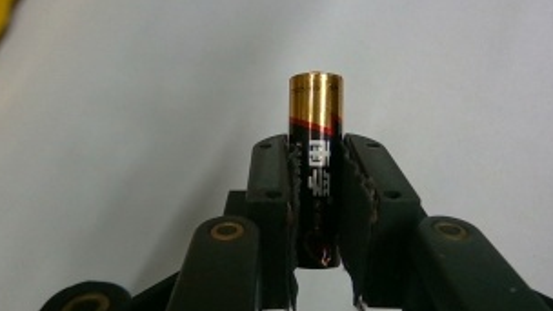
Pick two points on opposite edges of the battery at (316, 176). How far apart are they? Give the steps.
Physical span ≈ 4.4 cm
Endpoints: (316, 71), (316, 268)
Span in pixels = 268 − 71 = 197 px
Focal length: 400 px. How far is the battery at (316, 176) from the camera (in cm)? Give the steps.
Distance = focal length × physical span ÷ span in pixels = 400 × 4.4 ÷ 197 = 8.9 cm
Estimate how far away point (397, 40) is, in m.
0.188
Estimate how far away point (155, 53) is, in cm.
18.4
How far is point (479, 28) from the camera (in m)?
0.190
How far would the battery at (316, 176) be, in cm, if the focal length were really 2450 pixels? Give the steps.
Distance = focal length × physical span ÷ span in pixels = 2450 × 4.4 ÷ 197 = 54.7 cm
